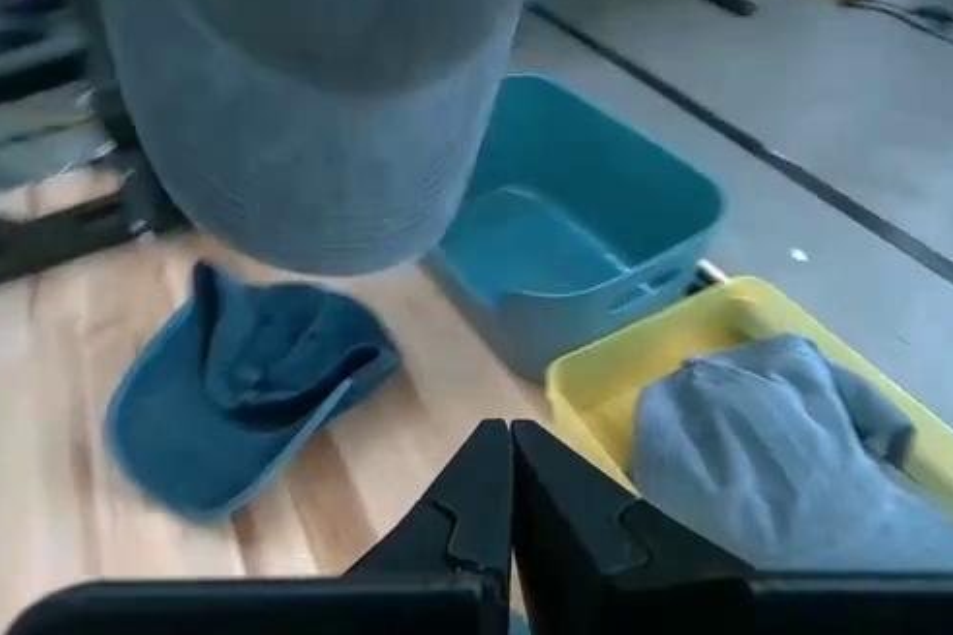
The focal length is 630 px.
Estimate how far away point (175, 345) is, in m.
0.474
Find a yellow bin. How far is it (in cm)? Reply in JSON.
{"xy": [740, 312], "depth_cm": 47.4}
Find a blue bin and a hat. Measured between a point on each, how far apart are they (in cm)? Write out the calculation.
Blue bin: pixel (568, 254), depth: about 58.7 cm
Hat: pixel (266, 355), depth: about 51.3 cm
Difference across the image: about 27.6 cm
Depth difference = 58.7 - 51.3 = 7.4 cm
Distance = sqrt(difference across the image^2 + depth difference^2) = sqrt(27.6^2 + 7.4^2) = 28.6 cm
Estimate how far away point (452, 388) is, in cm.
49.8
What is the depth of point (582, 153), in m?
0.573
